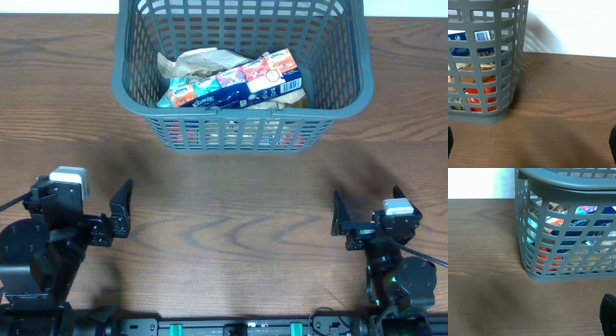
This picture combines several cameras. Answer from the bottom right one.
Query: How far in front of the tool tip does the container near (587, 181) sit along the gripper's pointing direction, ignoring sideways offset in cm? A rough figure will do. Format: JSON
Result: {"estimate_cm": 10}
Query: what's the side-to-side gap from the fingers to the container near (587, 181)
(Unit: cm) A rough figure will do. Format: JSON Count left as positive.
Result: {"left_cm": -8}
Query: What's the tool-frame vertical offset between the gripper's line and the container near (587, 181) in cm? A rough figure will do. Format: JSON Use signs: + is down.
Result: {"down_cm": -6}
